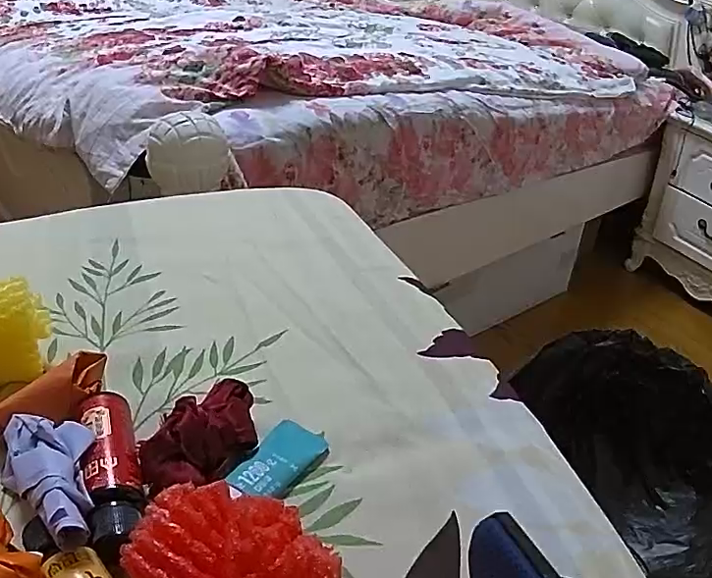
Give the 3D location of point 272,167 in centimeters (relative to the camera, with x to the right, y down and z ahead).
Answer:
(-10.1, -15.4, 74.8)

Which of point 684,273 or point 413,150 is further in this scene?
point 684,273

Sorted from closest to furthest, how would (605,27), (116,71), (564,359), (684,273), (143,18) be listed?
(564,359) → (116,71) → (143,18) → (684,273) → (605,27)

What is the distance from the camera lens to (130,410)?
8.99 inches

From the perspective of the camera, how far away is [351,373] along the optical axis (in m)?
0.295

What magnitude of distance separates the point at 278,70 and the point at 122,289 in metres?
0.521

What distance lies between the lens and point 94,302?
319 mm

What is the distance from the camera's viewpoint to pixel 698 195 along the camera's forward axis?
163.9 cm

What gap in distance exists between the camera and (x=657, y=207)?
1758 mm

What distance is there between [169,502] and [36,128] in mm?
805

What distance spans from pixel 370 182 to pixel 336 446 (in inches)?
26.64

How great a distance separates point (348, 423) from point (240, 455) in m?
0.055

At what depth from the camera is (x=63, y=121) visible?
0.701 meters

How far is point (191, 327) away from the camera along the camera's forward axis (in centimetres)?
30.9

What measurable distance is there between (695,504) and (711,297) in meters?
1.549

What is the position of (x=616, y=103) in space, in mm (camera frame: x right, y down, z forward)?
(676, -472, 1392)

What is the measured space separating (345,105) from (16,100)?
57.3 cm

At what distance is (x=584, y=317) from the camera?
1606 mm

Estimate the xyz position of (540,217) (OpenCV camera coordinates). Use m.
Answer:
(0.425, -0.167, 1.336)

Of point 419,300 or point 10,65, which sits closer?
point 419,300

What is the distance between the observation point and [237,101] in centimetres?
75.3

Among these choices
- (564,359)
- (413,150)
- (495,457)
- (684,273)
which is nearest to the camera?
(495,457)

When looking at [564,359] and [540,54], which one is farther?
[540,54]
